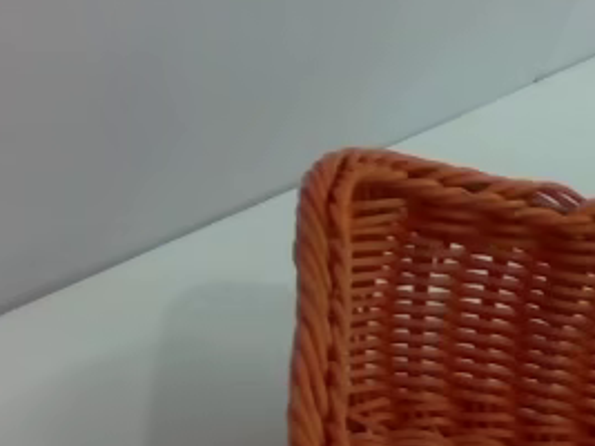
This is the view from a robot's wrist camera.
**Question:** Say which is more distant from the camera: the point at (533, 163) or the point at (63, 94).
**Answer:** The point at (533, 163)

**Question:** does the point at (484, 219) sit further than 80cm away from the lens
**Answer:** No

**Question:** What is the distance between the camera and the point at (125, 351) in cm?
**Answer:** Around 48.9cm

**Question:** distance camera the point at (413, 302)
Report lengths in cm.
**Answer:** Around 47.7cm

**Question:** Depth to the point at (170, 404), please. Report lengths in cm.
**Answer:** Around 47.1cm

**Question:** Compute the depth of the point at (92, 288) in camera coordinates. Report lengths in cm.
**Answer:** Around 51.4cm

